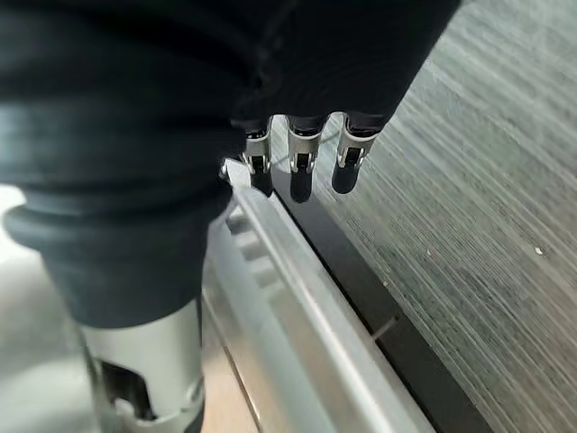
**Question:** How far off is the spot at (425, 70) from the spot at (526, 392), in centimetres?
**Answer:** Somewhere around 58.4 centimetres.

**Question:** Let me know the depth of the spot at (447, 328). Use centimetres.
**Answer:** Around 51.0 centimetres.

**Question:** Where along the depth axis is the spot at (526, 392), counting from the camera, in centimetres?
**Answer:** 44.5 centimetres, roughly.

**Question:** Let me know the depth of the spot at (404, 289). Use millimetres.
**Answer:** That's 552 millimetres.

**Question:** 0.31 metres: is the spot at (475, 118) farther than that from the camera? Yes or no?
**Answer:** yes

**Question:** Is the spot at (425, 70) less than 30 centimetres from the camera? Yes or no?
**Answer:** no

